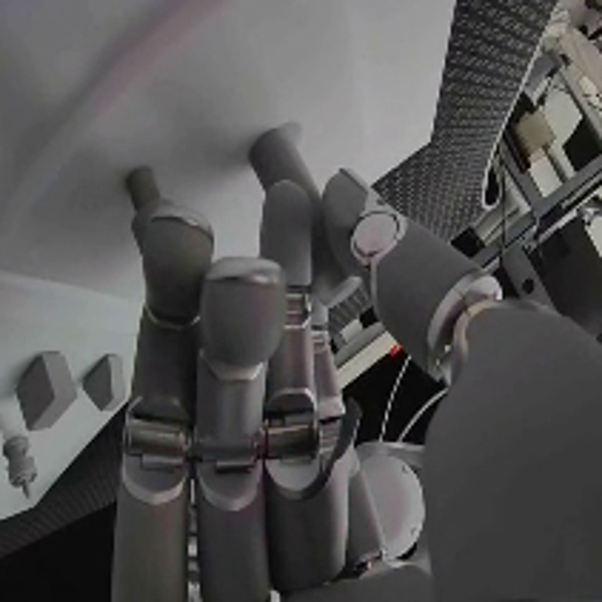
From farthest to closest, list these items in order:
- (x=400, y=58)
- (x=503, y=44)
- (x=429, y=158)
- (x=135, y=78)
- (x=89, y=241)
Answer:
(x=429, y=158), (x=503, y=44), (x=400, y=58), (x=89, y=241), (x=135, y=78)

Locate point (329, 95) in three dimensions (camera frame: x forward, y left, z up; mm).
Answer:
(129, -8, 58)

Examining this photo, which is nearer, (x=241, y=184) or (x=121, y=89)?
(x=121, y=89)

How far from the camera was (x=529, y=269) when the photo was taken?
3.286 ft

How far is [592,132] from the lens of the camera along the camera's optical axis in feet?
3.19

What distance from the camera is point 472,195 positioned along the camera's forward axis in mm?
402

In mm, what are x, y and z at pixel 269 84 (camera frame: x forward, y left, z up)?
(109, 11, 51)

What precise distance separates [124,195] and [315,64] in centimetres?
6.5

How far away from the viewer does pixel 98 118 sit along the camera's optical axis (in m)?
0.08

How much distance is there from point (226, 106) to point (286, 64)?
2.0 cm

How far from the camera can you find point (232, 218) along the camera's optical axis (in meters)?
0.16

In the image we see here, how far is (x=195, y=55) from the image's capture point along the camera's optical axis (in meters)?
0.09

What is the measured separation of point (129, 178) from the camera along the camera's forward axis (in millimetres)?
104

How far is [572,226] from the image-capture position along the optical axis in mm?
1028

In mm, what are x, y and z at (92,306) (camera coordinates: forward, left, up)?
(143, 83, 0)

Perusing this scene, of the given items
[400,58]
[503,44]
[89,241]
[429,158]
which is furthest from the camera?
[429,158]

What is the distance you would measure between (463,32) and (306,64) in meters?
0.10

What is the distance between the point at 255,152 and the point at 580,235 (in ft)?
4.17

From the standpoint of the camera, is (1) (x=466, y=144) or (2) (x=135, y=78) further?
(1) (x=466, y=144)

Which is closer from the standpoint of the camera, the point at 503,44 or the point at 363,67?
the point at 363,67

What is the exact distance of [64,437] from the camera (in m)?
0.22

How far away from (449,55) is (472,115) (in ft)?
0.29

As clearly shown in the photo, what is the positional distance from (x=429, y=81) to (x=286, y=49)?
0.10m
